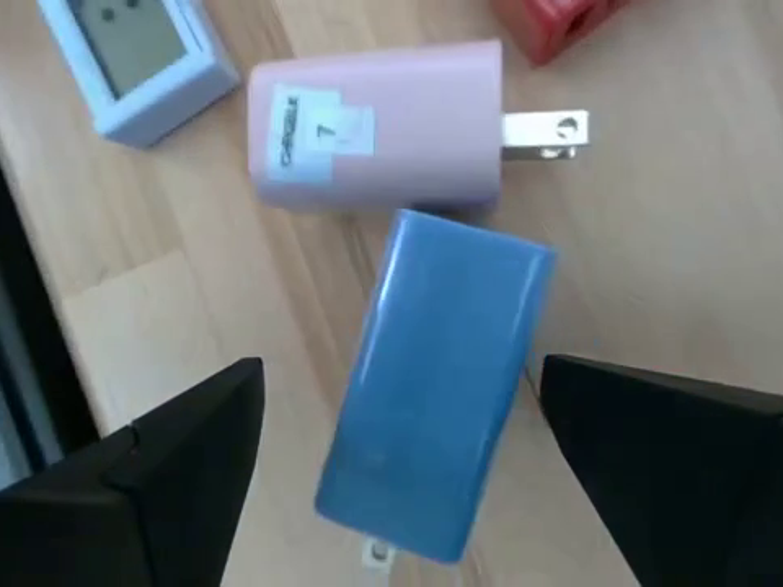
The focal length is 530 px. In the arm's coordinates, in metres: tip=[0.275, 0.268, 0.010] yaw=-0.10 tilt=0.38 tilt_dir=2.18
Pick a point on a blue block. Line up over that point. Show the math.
Blue block: pixel (441, 383)
Spot straight below the gripper: (410, 380)
Gap right in the picture ≈ 0.008 m
Gap up in the picture ≈ 0.006 m
Picture right, in the arm's axes = (cos(yaw), sin(yaw)) = (cos(-0.10), sin(-0.10)) = (0.995, -0.100)
Picture up, in the arm's axes = (-sin(yaw), cos(yaw)) = (0.100, 0.995)
Move = gap right × picture right + gap up × picture up = 0.008 × (0.995, -0.100) + 0.006 × (0.100, 0.995) = (0.009, 0.005) m
Target = tip + move = (0.275, 0.268) + (0.009, 0.005) = (0.284, 0.273) m
Length of the move = √(0.009² + 0.005²) = 0.010 m
Lined up before the move (within 0.02 m)? 0.010 < 0.02, so yes
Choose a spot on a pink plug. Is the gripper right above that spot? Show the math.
Pink plug: pixel (379, 126)
Spot straight below the gripper: (410, 380)
Gap right in the picture ≈ -0.003 m
Gap up in the picture ≈ 0.047 m
Picture right, in the arm's axes = (cos(yaw), sin(yaw)) = (cos(-0.10), sin(-0.10)) = (0.995, -0.100)
Picture up, in the arm's axes = (-sin(yaw), cos(yaw)) = (0.100, 0.995)
Move = gap right × picture right + gap up × picture up = -0.003 × (0.995, -0.100) + 0.047 × (0.100, 0.995) = (0.002, 0.047) m
Target = tip + move = (0.275, 0.268) + (0.002, 0.047) = (0.277, 0.315) m
Length of the move = √(0.002² + 0.047²) = 0.047 m
Lined up (within 0.02 m)? 0.047 ≥ 0.02, so no
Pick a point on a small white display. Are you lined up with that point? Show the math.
Small white display: pixel (139, 61)
Spot straight below the gripper: (410, 380)
Gap right in the picture ≈ -0.067 m
Gap up in the picture ≈ 0.072 m
Picture right, in the arm's axes = (cos(yaw), sin(yaw)) = (cos(-0.10), sin(-0.10)) = (0.995, -0.100)
Picture up, in the arm's axes = (-sin(yaw), cos(yaw)) = (0.100, 0.995)
Move = gap right × picture right + gap up × picture up = -0.067 × (0.995, -0.100) + 0.072 × (0.100, 0.995) = (-0.059, 0.078) m
Target = tip + move = (0.275, 0.268) + (-0.059, 0.078) = (0.216, 0.346) m
Length of the move = √((-0.059)² + 0.078²) = 0.098 m
Lined up (within 0.02 m)? 0.098 ≥ 0.02, so no
